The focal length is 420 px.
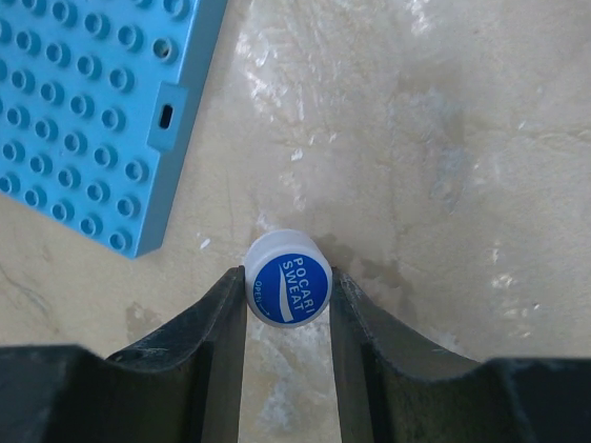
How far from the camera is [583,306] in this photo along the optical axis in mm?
146

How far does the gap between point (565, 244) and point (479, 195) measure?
0.111 ft

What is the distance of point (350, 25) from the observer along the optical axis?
150 millimetres

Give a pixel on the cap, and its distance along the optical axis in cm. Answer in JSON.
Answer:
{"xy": [286, 290], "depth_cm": 13.2}

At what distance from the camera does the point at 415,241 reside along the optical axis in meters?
0.159

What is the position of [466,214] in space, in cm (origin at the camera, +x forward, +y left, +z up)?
(15.2, -6.3, 0.3)

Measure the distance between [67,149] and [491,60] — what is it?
0.545ft

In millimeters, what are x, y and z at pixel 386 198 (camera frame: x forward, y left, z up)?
(159, -35, 9)

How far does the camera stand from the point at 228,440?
101 mm

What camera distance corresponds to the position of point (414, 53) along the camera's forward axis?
146 millimetres

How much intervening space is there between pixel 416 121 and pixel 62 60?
0.140m

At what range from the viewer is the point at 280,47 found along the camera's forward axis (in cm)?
15.9

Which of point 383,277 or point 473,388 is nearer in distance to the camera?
point 473,388

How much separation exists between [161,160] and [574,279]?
16.0 centimetres

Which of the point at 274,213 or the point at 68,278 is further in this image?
the point at 68,278

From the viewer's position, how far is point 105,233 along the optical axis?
0.585 ft

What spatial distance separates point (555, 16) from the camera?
13.2cm
